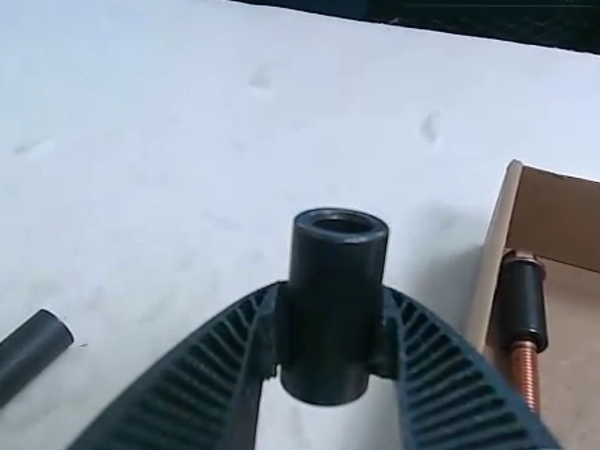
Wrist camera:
What is the distance between the camera and the held sleeve at (x=339, y=278), in cm? Answer: Roughly 12.0 centimeters.
Is the gap between the camera and the surface at (x=36, y=185) smaller than 10 centimeters? Answer: No.
Check if the surface at (x=345, y=319) is closer to camera than the surface at (x=217, y=266). Answer: Yes.
Tell me how far it is between the held sleeve at (x=339, y=278) and the surface at (x=36, y=185). (Unit: cm) Answer: Roughly 25.2 centimeters.
